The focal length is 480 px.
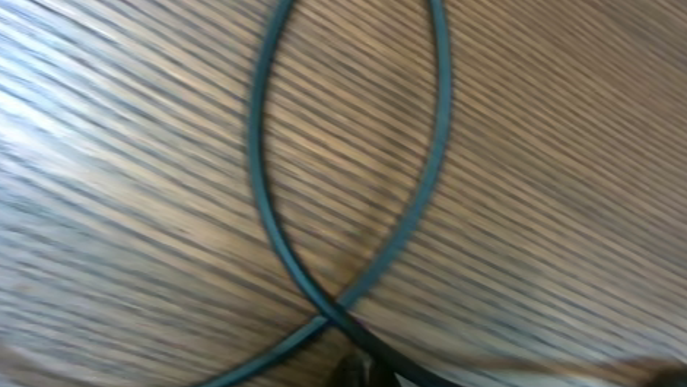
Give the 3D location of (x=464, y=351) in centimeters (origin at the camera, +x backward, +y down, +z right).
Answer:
(-10.6, 3.6, 2.8)

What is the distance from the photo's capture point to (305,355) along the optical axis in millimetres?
97

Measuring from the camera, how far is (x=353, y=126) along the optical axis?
0.341 ft

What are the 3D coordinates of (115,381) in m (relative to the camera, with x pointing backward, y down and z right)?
(-0.089, 0.035, -0.042)

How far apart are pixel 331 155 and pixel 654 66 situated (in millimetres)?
95

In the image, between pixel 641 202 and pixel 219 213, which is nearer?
pixel 219 213

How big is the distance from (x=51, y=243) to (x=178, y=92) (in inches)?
1.43

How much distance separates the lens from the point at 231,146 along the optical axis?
98 mm

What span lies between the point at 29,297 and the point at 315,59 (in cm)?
7.1

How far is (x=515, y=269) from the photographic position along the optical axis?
11.1 centimetres

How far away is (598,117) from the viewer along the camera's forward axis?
0.120 metres

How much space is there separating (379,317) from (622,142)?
80mm

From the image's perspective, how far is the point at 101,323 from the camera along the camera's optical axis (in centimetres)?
8.9

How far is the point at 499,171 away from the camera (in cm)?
11.2

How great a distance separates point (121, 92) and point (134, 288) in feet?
0.123

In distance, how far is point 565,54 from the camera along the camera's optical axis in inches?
4.69

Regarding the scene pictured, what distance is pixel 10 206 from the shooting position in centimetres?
8.7

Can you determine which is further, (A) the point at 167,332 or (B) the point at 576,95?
(B) the point at 576,95

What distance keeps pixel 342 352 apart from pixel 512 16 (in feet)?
0.294

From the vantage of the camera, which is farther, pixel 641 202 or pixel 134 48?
pixel 641 202

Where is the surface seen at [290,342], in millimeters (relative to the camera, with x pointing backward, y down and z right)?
(-96, 30, -11)
